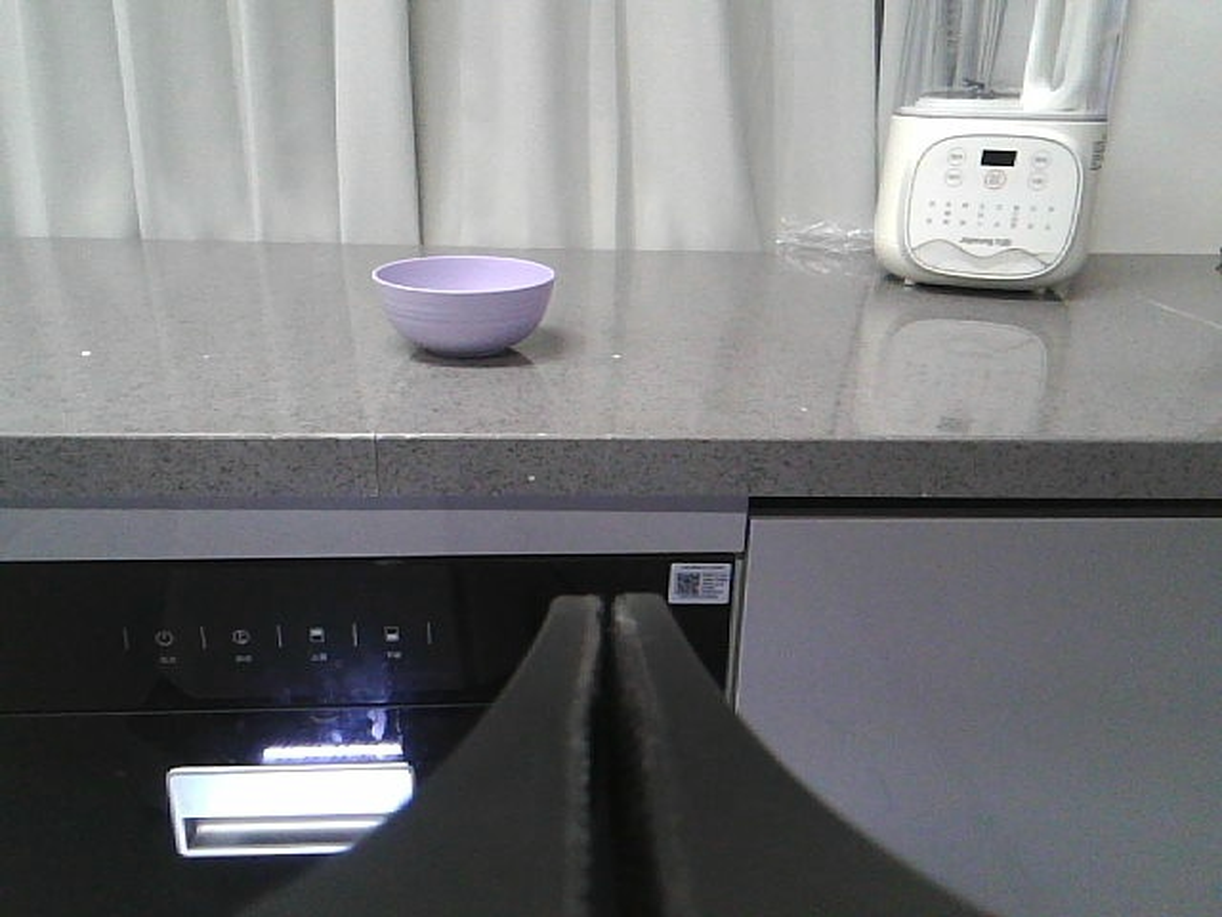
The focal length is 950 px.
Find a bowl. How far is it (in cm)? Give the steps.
Position in the image: (455, 304)
Edges: (384, 306), (545, 306)
Span in pixels = 545 - 384 = 161 px
Physical span ~ 11.3 cm
Distance from the camera = focal length * physical span / span in pixels = 950 * 11.3 / 161 = 66.7 cm
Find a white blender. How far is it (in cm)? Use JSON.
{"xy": [999, 123], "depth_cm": 87.4}
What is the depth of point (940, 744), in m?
0.67
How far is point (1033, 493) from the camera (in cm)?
57.9
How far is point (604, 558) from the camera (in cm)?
60.4
